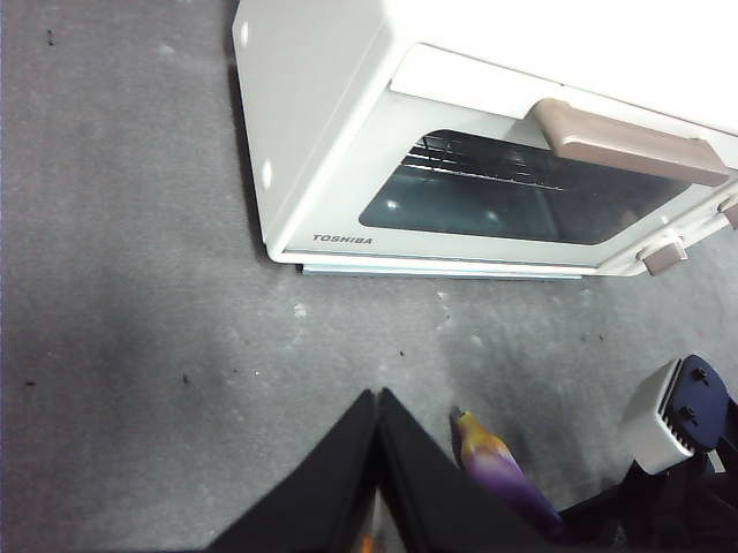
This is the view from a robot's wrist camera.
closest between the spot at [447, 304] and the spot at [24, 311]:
the spot at [24, 311]
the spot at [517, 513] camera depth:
12.1 in
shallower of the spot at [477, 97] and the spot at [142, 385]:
the spot at [477, 97]
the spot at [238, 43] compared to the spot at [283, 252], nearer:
the spot at [283, 252]
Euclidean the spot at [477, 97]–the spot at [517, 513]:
9.2 in
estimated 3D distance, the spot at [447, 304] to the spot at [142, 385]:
9.1 in
